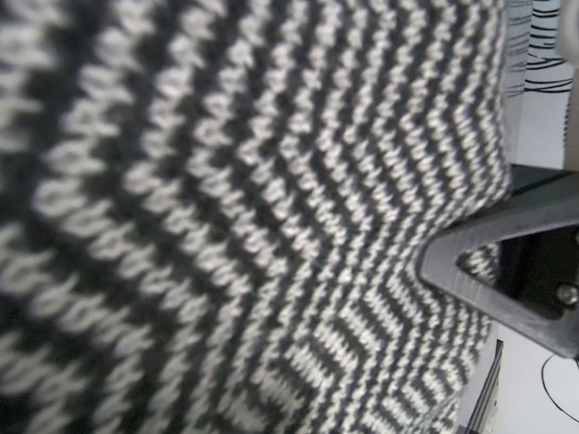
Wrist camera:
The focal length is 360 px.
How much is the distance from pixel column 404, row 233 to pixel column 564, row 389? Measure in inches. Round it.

Around 25 inches, point to point.

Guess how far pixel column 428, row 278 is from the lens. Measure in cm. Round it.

Depth: 13 centimetres.

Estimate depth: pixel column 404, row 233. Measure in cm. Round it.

The camera is 11 centimetres from pixel column 404, row 233.

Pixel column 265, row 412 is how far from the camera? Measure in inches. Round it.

Roughly 3 inches.

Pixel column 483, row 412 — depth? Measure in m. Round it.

Estimated at 0.49 metres.

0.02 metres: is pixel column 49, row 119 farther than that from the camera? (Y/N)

Y

